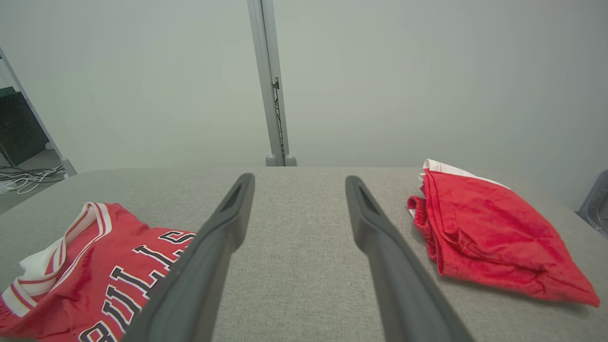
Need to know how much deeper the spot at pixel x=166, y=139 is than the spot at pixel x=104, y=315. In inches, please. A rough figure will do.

26in.

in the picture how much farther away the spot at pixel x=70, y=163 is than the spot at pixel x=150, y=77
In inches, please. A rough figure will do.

11in.

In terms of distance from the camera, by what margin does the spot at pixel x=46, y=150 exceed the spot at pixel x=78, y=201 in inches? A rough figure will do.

50in.

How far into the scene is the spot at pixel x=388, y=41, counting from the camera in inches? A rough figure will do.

24in.

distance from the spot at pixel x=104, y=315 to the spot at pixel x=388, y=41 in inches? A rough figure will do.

29in.

